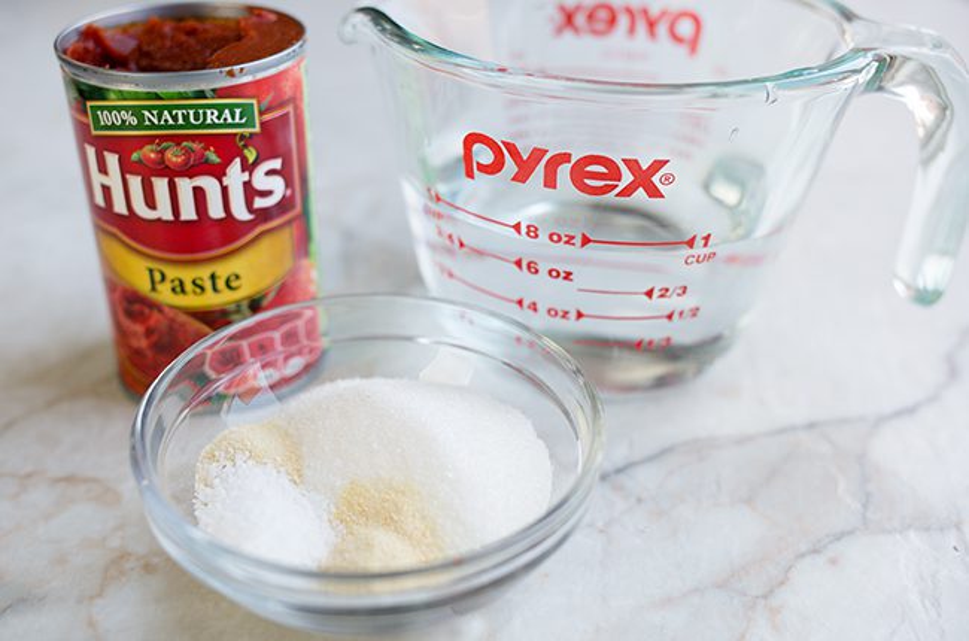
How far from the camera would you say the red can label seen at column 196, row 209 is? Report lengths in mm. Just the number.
325

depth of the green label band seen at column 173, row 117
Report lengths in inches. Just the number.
12.3

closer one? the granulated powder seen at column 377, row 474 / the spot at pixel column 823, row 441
granulated powder seen at column 377, row 474

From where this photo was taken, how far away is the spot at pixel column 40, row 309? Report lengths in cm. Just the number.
38.2

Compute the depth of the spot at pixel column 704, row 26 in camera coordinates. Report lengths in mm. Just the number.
398

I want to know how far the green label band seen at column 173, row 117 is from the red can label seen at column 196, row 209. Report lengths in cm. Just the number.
2.2

